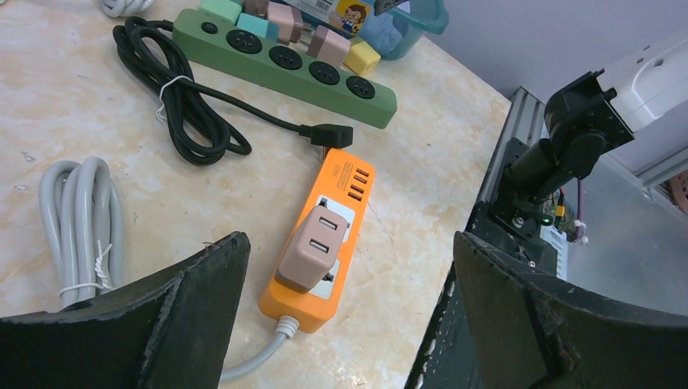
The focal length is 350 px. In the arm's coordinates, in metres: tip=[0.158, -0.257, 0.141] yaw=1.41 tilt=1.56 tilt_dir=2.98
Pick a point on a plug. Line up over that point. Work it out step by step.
Plug: pixel (309, 258)
Spot straight below the gripper: (283, 326)
Gap right in the image ≈ -0.002 m
Gap up in the image ≈ 0.021 m
Image right, in the arm's axes = (cos(yaw), sin(yaw)) = (cos(1.41), sin(1.41)) = (0.160, 0.987)
Image up, in the arm's axes = (-sin(yaw), cos(yaw)) = (-0.987, 0.160)
Move = gap right · image right + gap up · image up = -0.002 · (0.160, 0.987) + 0.021 · (-0.987, 0.160) = (-0.021, 0.001) m
Goal = tip + move = (0.158, -0.257) + (-0.021, 0.001) = (0.137, -0.256) m
Length of the move = √((-0.021)² + 0.001²) = 0.021 m
Already lined up (within 0.02 m)? 0.021 ≥ 0.02, so no
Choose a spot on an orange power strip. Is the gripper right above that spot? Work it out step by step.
Orange power strip: pixel (340, 192)
Spot straight below the gripper: (283, 326)
Gap right in the image ≈ 0.030 m
Gap up in the image ≈ 0.112 m
Image right, in the arm's axes = (cos(yaw), sin(yaw)) = (cos(1.41), sin(1.41)) = (0.160, 0.987)
Image up, in the arm's axes = (-sin(yaw), cos(yaw)) = (-0.987, 0.160)
Move = gap right · image right + gap up · image up = 0.030 · (0.160, 0.987) + 0.112 · (-0.987, 0.160) = (-0.106, 0.048) m
Goal = tip + move = (0.158, -0.257) + (-0.106, 0.048) = (0.052, -0.209) m
Length of the move = √((-0.106)² + 0.048²) = 0.116 m
Lined up (within 0.02 m)? 0.116 ≥ 0.02, so no
